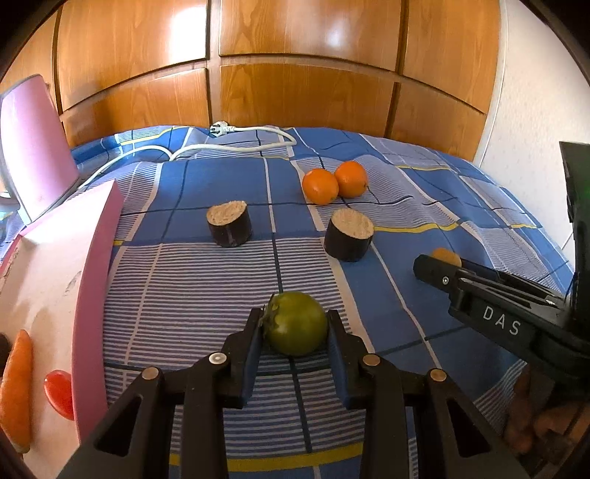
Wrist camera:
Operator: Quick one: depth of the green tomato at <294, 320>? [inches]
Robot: 4.0 in
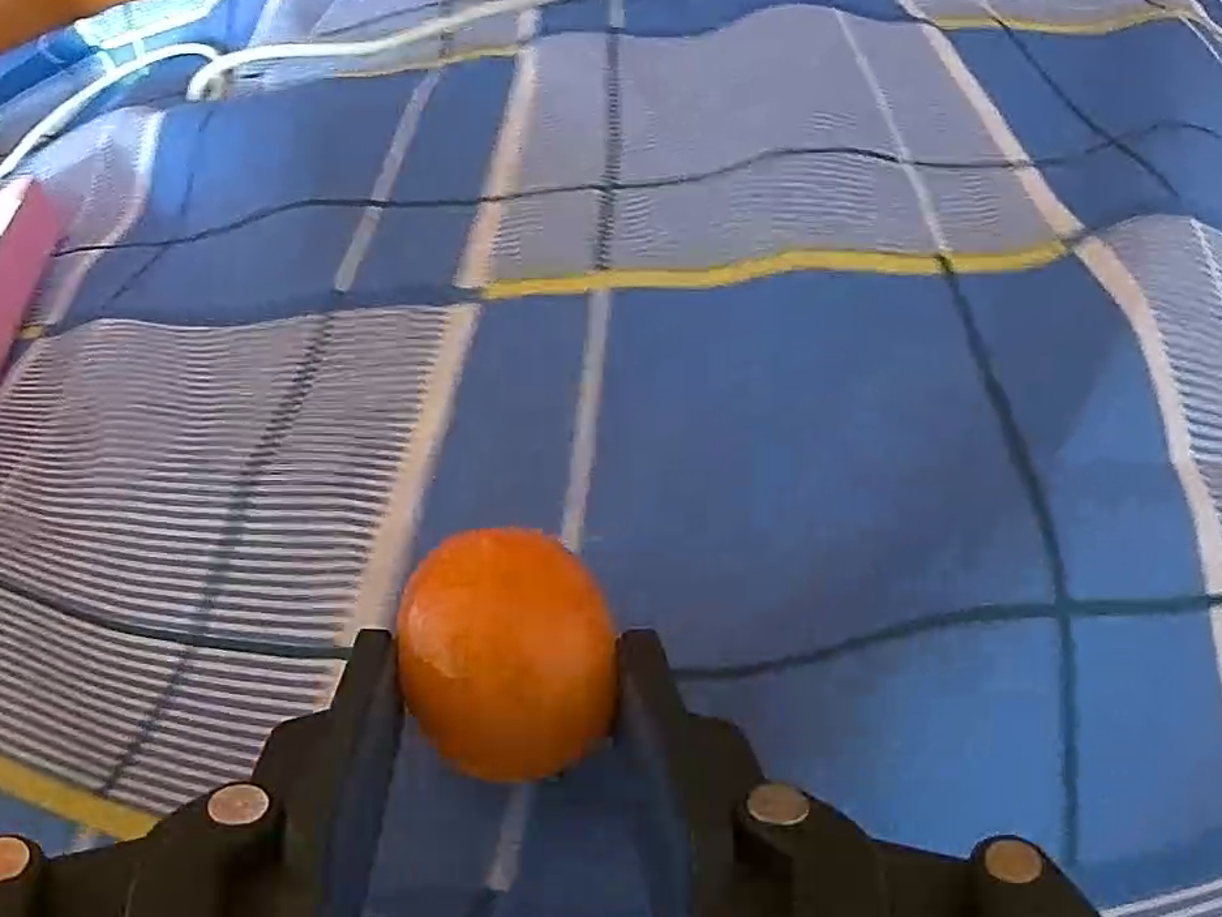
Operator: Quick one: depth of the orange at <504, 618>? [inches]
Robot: 4.3 in
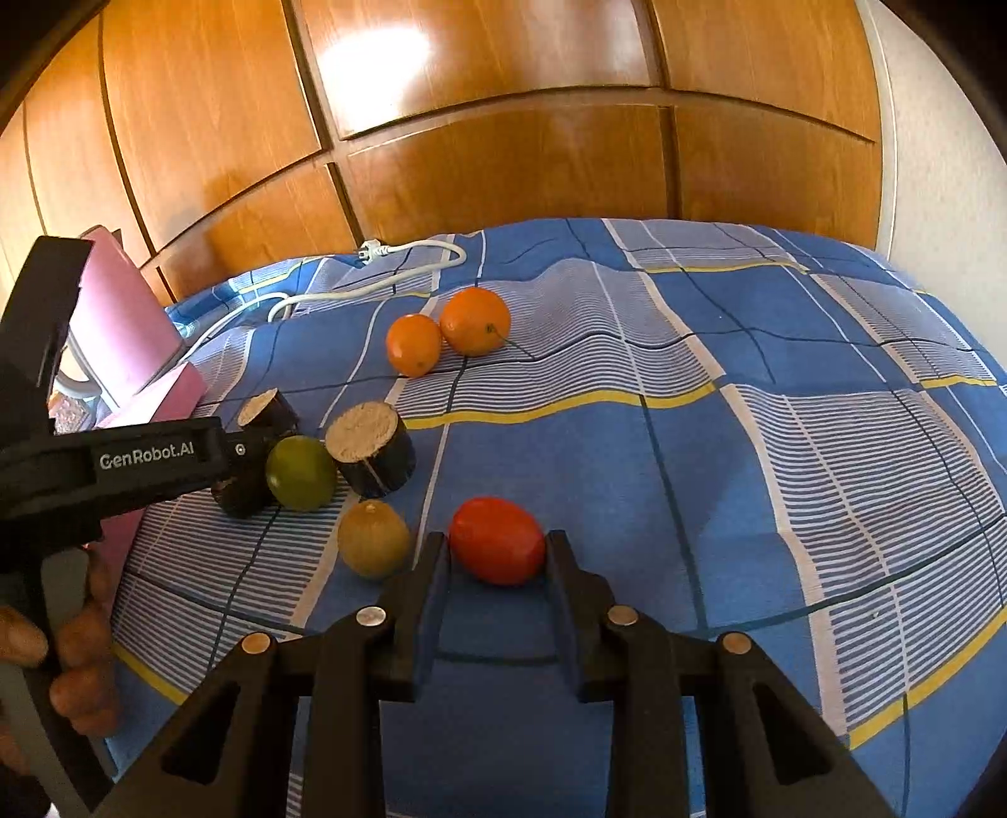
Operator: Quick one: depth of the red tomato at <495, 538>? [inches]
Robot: 4.4 in
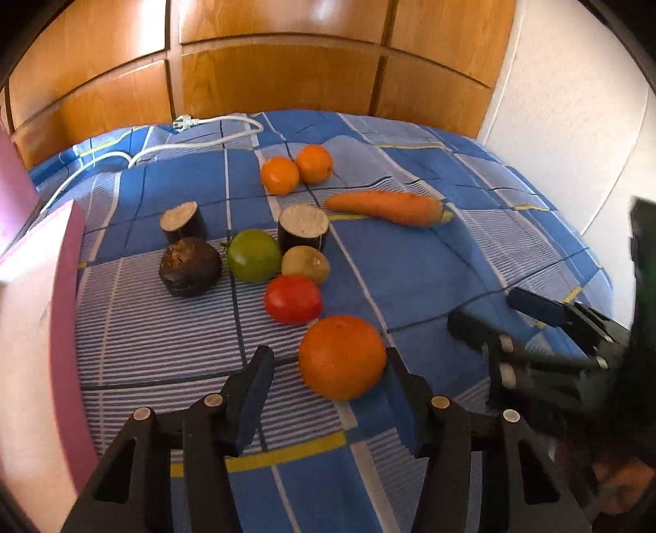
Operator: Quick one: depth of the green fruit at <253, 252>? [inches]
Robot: 5.4 in
